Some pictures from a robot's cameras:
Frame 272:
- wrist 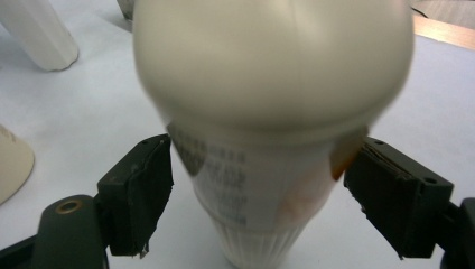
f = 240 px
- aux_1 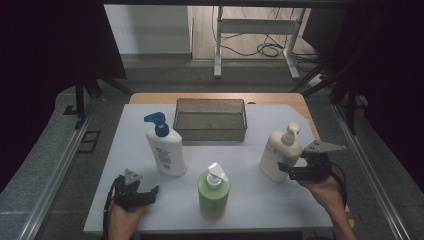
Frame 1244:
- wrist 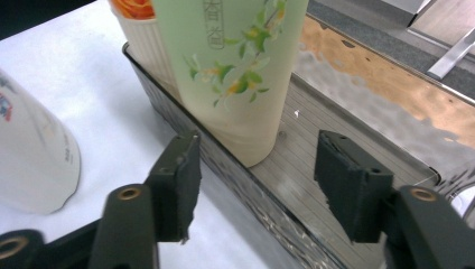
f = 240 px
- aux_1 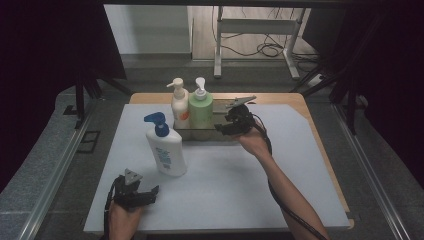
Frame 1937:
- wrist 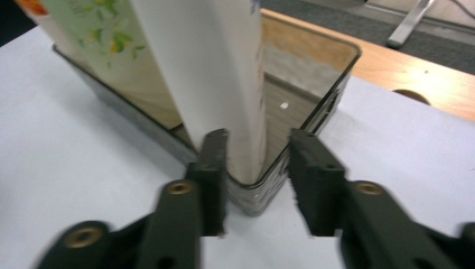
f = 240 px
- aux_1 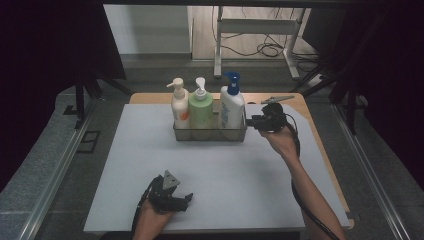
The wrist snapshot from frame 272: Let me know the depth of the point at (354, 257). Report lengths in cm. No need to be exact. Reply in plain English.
That's 17 cm.
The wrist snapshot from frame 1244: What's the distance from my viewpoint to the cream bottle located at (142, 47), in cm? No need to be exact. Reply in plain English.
Looks like 17 cm.
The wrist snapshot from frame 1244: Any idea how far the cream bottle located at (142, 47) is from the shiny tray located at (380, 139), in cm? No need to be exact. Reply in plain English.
Close to 23 cm.
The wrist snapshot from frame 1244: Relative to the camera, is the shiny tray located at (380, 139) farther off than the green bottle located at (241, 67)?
yes
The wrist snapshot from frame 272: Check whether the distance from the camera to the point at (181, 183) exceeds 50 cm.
no
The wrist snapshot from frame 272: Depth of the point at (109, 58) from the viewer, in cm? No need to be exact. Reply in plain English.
Roughly 32 cm.
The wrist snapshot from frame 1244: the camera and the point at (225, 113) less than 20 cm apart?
yes
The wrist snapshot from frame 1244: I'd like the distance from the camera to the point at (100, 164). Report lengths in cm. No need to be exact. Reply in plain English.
I'd say 23 cm.
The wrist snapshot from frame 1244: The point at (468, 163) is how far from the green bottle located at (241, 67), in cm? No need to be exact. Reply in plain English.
About 20 cm apart.
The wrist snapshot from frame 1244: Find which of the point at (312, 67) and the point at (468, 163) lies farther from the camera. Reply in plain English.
The point at (312, 67), it's more distant.
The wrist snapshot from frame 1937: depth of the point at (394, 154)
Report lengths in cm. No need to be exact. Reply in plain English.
22 cm, roughly.
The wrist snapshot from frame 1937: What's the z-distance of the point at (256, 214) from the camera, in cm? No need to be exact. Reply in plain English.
About 20 cm.
